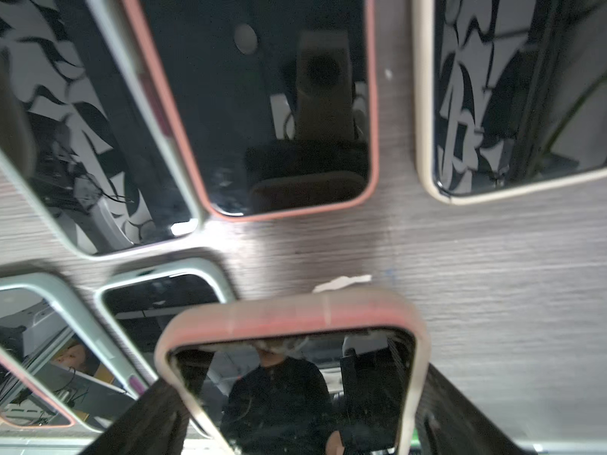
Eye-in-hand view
please estimate depth for pixel (357, 166)
Use cm.
10.1

Is the distance from the camera to pixel (253, 35) smaller than the distance from the camera to pixel (245, 229)?
yes

What's the camera depth reading for pixel (60, 319)? Use cm.
15.8

I wonder if pixel (173, 211) is further away from the camera than pixel (309, 41).
yes

Find the distance between pixel (577, 269) and the camera. Use cm.
11.5

So how far is pixel (357, 166) from pixel (173, 211)? Use cm.
8.2

